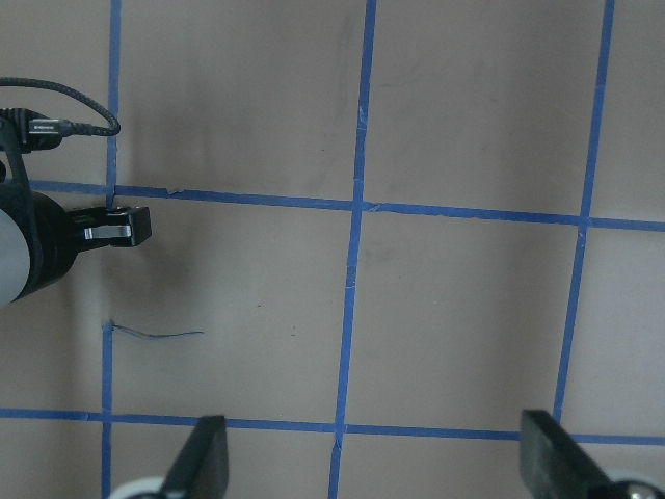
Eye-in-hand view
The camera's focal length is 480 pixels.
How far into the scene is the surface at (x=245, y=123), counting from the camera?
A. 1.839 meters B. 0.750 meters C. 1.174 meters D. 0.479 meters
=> D.
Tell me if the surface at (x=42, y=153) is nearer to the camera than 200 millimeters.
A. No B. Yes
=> A.
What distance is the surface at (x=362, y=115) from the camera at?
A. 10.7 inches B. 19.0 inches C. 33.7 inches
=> B.
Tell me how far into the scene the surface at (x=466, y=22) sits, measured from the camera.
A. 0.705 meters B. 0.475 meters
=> B.
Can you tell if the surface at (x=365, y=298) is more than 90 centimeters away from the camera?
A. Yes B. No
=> B.
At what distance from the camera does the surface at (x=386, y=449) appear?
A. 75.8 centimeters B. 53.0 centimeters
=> B.
